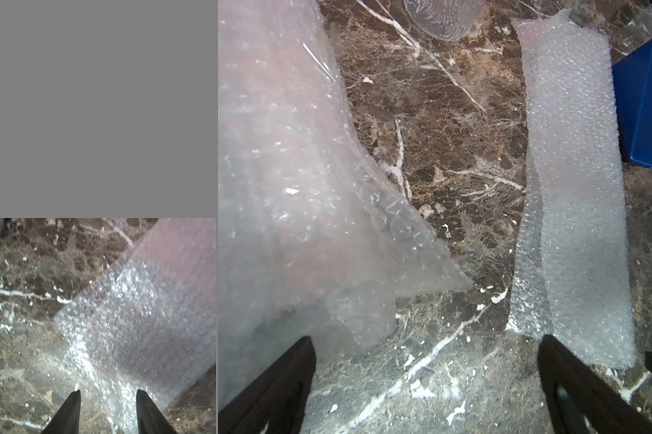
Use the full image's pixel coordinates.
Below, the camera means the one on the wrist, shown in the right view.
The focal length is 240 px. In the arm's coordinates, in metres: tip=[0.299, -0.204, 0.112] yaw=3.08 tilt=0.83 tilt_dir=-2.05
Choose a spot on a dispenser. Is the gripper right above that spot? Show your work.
Dispenser: at (648, 101)
Where the gripper would land: (372, 317)
Error right in the picture: about 0.353 m
Error up in the picture: about 0.247 m
Picture right, in the arm's axes = (cos(yaw), sin(yaw)) = (cos(3.08), sin(3.08)) = (-0.998, 0.062)
Picture up, in the arm's axes = (-sin(yaw), cos(yaw)) = (-0.062, -0.998)
Move = error right * picture right + error up * picture up = 0.353 * (-0.998, 0.062) + 0.247 * (-0.062, -0.998) = (-0.368, -0.225) m
Goal = tip + move = (0.299, -0.204) + (-0.368, -0.225) = (-0.069, -0.429) m
Length of the move = sqrt((-0.368)^2 + (-0.225)^2) = 0.431 m
Lined up (within 0.02 m)? 0.431 >= 0.02, so no
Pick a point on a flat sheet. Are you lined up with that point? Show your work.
Flat sheet: at (575, 205)
Where the gripper would land: (372, 317)
Error right in the picture: about 0.237 m
Error up in the picture: about 0.107 m
Picture right, in the arm's axes = (cos(yaw), sin(yaw)) = (cos(3.08), sin(3.08)) = (-0.998, 0.062)
Picture up, in the arm's axes = (-sin(yaw), cos(yaw)) = (-0.062, -0.998)
Move = error right * picture right + error up * picture up = 0.237 * (-0.998, 0.062) + 0.107 * (-0.062, -0.998) = (-0.243, -0.092) m
Goal = tip + move = (0.299, -0.204) + (-0.243, -0.092) = (0.056, -0.296) m
Length of the move = sqrt((-0.243)^2 + (-0.092)^2) = 0.260 m
Lined up (within 0.02 m)? 0.260 >= 0.02, so no
